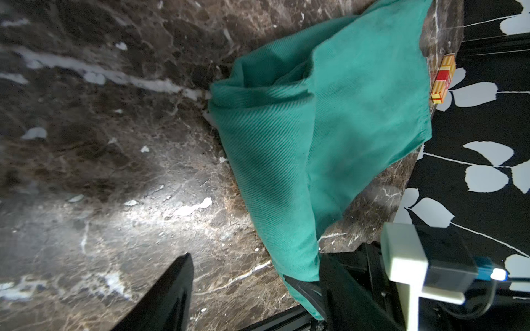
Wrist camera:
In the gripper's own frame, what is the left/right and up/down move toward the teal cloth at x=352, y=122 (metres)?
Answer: Right by 0.107 m, then up by 0.029 m
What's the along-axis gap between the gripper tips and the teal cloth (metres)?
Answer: 0.152 m
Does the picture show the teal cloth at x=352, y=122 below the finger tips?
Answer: No
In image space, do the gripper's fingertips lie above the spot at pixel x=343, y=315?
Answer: Yes
